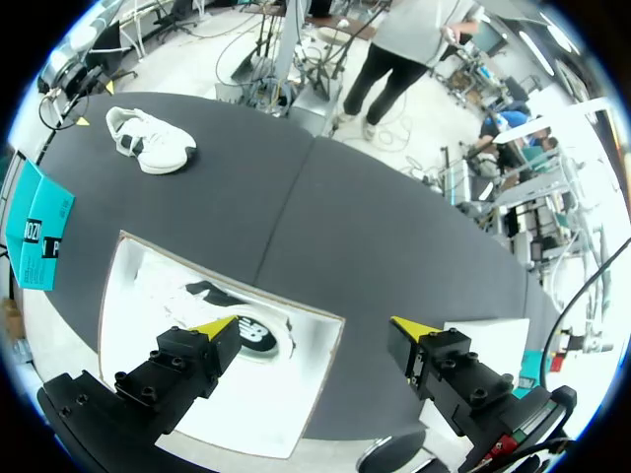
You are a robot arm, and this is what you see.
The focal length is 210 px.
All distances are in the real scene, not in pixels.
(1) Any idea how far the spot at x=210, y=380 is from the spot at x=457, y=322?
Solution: Best guess: 0.585 m.
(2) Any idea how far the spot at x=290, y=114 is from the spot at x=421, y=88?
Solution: Best guess: 2.242 m.
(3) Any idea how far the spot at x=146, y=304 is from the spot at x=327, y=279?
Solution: Best guess: 0.328 m.
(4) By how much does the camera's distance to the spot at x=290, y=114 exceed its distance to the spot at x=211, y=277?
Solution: Something like 0.799 m.
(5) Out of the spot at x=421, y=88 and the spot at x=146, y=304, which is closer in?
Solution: That's the spot at x=146, y=304.
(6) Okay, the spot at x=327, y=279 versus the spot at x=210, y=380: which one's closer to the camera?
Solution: The spot at x=210, y=380 is closer.
